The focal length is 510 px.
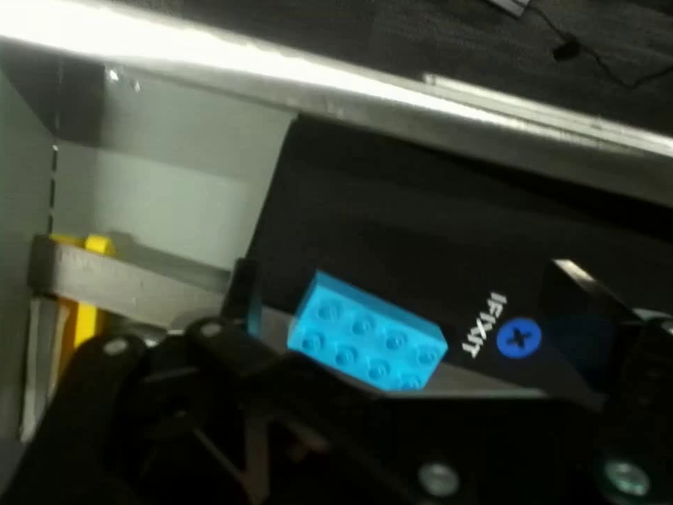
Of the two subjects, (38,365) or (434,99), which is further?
(38,365)

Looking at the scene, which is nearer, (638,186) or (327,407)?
(327,407)

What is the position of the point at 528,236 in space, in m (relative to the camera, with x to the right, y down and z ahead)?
(0.086, -0.007, 0.233)

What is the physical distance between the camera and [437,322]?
0.249 m

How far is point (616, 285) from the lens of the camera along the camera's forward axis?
0.242 meters

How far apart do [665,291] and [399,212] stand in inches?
5.01

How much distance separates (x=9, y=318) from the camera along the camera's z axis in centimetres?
23.7

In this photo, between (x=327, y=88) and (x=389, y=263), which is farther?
(x=389, y=263)

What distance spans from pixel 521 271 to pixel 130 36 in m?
0.187

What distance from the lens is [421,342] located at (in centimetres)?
23.4

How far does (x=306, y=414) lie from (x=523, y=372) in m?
0.203

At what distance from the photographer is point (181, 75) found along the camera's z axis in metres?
0.169

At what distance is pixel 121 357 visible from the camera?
0.339 feet

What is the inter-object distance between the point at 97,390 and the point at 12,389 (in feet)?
0.694

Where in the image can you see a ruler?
(139, 284)

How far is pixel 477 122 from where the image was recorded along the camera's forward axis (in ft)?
0.593

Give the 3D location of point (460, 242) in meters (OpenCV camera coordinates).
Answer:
(0.056, -0.005, 0.235)

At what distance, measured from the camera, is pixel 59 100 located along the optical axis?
0.239 m
